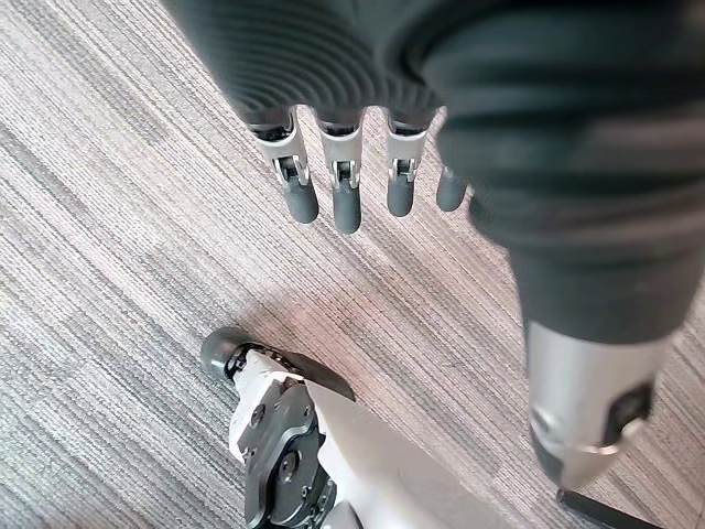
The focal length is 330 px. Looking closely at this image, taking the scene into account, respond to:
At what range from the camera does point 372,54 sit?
0.063 meters

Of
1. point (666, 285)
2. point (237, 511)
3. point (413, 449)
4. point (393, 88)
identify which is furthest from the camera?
point (237, 511)

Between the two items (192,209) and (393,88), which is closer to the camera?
(393,88)

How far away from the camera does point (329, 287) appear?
46.0 cm

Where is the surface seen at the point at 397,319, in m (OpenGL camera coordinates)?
(0.049, -0.063, -0.468)

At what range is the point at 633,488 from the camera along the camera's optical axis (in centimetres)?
51.3

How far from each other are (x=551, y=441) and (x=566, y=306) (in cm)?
3.5

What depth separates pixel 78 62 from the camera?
0.427 m

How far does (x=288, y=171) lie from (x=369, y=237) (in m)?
0.338

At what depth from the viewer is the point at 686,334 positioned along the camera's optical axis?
1.982ft

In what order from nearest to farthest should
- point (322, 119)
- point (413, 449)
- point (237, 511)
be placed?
point (322, 119), point (413, 449), point (237, 511)

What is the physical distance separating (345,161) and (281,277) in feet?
1.077

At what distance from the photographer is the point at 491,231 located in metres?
0.064

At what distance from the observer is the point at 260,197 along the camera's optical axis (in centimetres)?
46.3

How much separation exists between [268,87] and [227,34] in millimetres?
18

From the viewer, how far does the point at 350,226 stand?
0.576ft

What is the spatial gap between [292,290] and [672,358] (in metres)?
0.665

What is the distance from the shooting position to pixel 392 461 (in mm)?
116

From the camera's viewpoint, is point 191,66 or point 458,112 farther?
point 191,66

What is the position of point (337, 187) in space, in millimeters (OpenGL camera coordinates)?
(-12, 41, -158)

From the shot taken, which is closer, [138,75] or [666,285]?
[666,285]

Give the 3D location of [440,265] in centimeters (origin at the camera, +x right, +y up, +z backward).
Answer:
(11.7, 1.4, -49.7)

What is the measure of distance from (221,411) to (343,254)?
0.848ft
